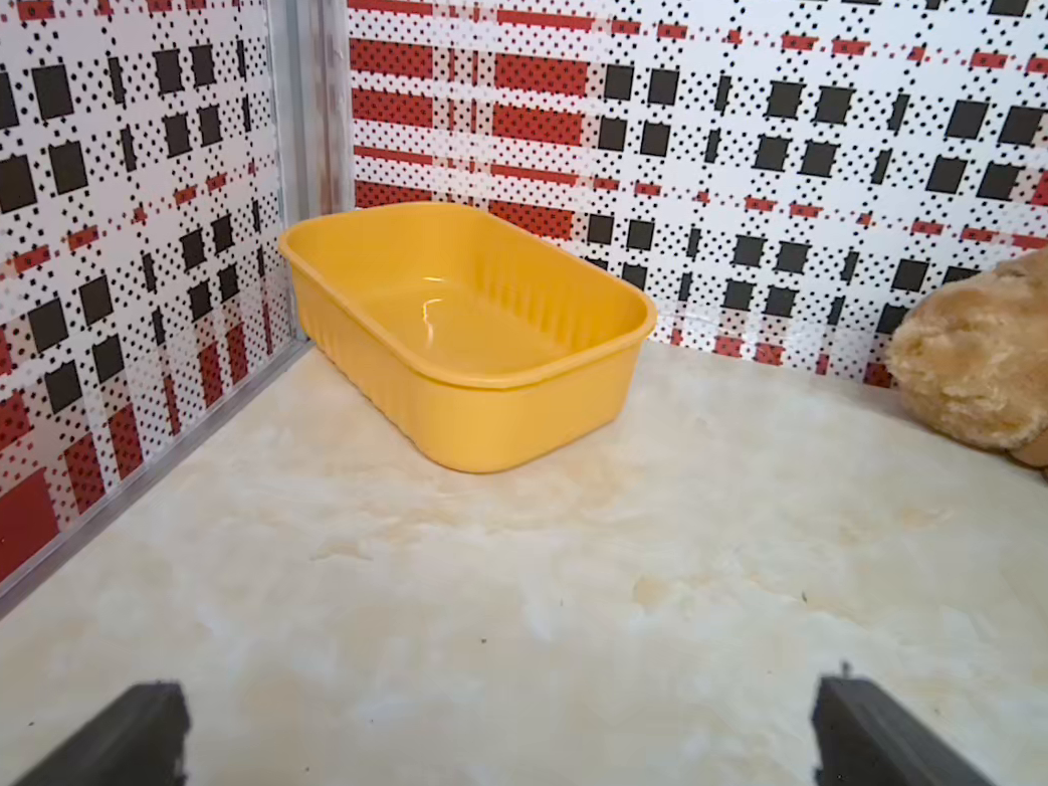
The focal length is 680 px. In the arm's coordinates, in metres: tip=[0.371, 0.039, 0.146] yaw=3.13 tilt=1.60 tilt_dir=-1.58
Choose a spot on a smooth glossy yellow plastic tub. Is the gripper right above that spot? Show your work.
Smooth glossy yellow plastic tub: at (481, 333)
Spot straight below the gripper: below the picture
Offset right in the picture ≈ 0.000 m
Offset up in the picture ≈ 0.388 m
Picture right, in the arm's axes = (cos(yaw), sin(yaw)) = (cos(3.13), sin(3.13)) = (-1.000, 0.012)
Picture up, in the arm's axes = (-sin(yaw), cos(yaw)) = (-0.012, -1.000)
Move = offset right · picture right + offset up · picture up = 0.000 · (-1.000, 0.012) + 0.388 · (-0.012, -1.000) = (-0.005, -0.388) m
Goal = tip + move = (0.371, 0.039) + (-0.005, -0.388) = (0.366, -0.349) m
Length of the move = √((-0.005)² + (-0.388)²) = 0.388 m
Lined up (within 0.02 m)? 0.388 ≥ 0.02, so no
